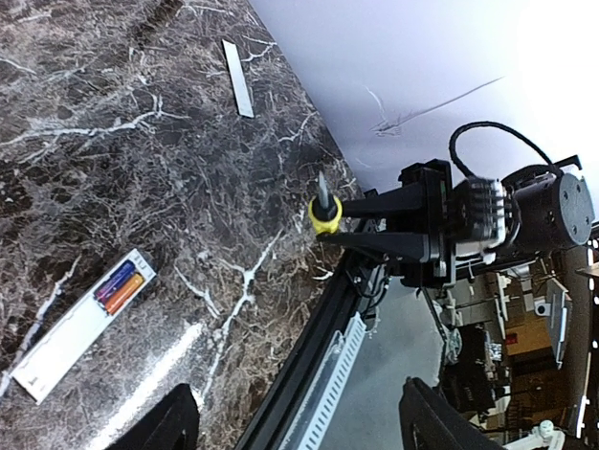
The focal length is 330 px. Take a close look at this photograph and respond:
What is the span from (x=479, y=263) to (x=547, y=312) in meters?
0.292

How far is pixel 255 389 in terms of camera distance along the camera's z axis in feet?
1.098

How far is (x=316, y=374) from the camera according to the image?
0.421 metres

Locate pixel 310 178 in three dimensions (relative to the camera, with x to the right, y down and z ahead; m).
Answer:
(0.019, -0.079, 0.559)

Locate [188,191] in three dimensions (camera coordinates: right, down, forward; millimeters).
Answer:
(-121, -36, 346)

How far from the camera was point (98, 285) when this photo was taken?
0.219m

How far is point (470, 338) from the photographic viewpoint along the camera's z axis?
10.786 ft

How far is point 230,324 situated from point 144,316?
0.101 meters

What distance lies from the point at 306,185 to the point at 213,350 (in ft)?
1.053

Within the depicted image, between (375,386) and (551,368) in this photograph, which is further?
(551,368)

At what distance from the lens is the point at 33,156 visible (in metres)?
0.212

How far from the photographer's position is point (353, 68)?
664 mm

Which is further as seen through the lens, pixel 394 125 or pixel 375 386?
pixel 394 125

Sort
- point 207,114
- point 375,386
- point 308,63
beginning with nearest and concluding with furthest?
point 207,114, point 375,386, point 308,63

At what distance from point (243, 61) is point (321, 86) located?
25.7cm

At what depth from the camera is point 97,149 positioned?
26.6 centimetres

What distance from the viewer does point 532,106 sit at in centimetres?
54.8

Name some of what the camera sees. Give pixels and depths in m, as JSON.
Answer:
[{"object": "pale cover strip", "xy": [237, 78], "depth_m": 0.473}]
